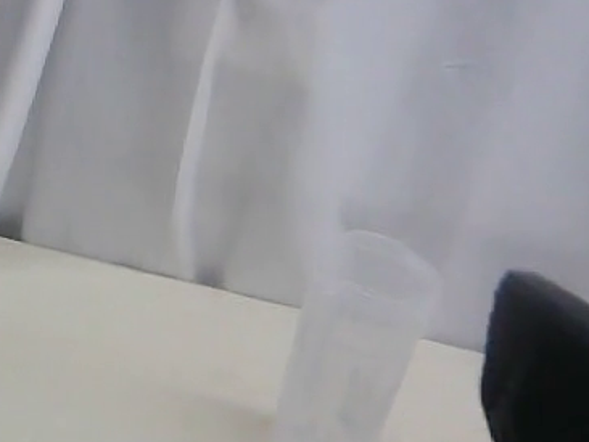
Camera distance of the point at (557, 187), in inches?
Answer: 27.3 in.
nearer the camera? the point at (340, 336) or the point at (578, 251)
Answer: The point at (340, 336).
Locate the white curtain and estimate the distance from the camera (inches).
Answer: (395, 8), 24.4 in
